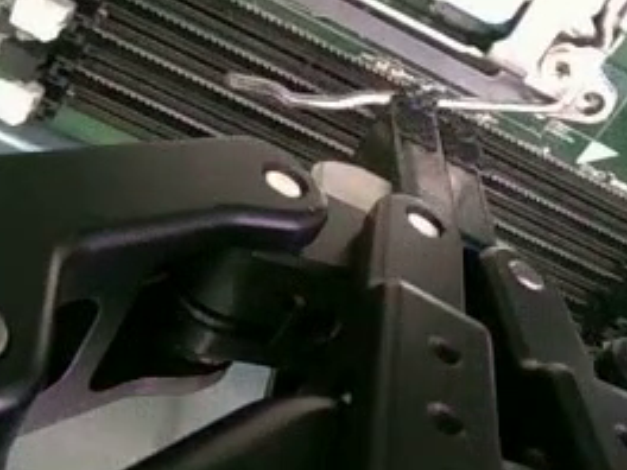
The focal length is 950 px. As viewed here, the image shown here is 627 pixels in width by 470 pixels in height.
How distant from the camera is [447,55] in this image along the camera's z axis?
19.0cm

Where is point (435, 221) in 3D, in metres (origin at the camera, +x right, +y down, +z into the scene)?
(0.016, -0.002, 0.121)

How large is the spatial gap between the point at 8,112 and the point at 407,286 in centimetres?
11.4

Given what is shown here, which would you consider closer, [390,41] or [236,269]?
[236,269]

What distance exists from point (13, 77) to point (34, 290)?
11.6cm

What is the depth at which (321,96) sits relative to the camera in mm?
196

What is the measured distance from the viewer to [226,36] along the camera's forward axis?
0.190 meters

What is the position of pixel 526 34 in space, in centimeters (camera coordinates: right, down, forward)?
(4.1, -3.9, 18.0)

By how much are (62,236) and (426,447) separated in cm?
3.8

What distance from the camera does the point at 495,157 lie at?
0.660 feet

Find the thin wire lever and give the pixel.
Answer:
(324, 103)

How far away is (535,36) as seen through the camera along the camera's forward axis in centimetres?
18.0

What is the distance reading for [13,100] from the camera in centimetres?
18.5

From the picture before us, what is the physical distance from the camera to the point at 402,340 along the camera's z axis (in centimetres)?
9.0

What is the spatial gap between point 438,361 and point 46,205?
0.040m

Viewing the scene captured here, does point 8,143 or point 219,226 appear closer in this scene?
point 219,226

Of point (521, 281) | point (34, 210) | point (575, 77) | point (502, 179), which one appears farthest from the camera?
point (502, 179)

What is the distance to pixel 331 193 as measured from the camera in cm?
12.6
